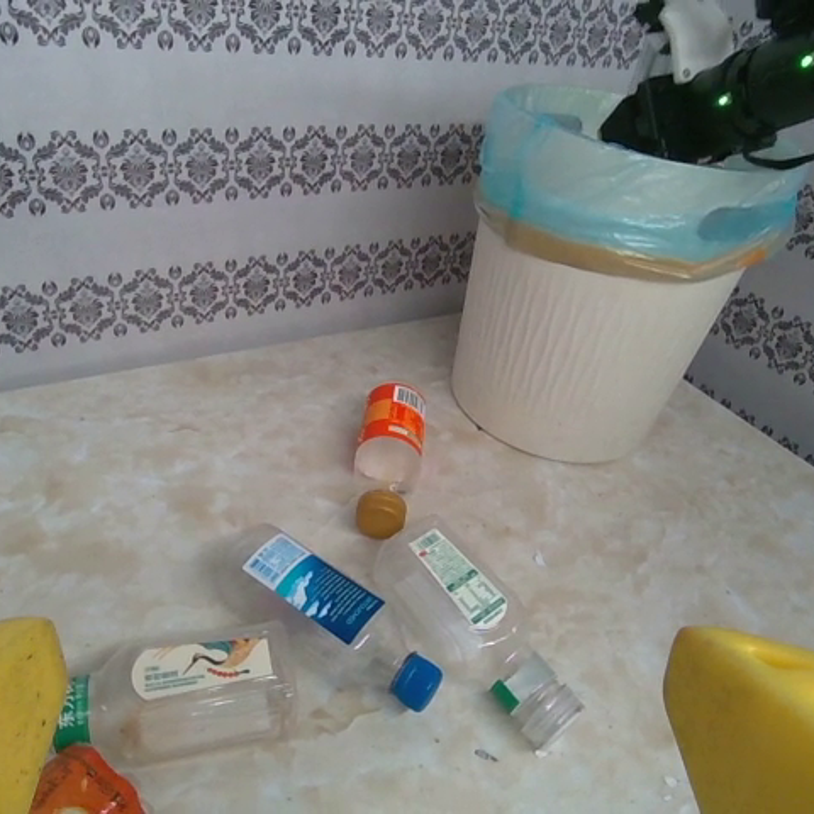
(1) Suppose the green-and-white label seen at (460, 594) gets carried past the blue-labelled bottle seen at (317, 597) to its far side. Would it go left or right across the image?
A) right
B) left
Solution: B)
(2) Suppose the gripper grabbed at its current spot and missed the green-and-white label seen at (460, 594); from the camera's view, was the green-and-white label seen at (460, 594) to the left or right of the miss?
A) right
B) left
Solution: A)
